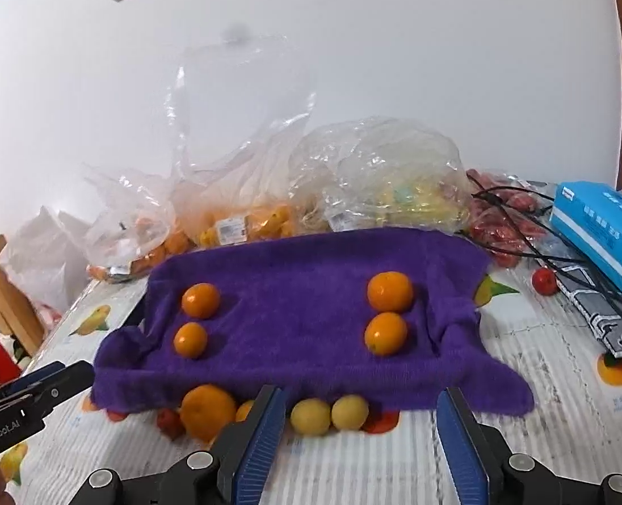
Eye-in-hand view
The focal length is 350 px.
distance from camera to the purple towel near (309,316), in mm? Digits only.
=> 330
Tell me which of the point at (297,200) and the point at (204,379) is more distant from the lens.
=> point at (297,200)
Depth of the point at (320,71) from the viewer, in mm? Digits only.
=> 476
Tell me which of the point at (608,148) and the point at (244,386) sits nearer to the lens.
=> point at (244,386)
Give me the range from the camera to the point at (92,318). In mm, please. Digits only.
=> 439
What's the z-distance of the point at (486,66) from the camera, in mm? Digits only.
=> 421
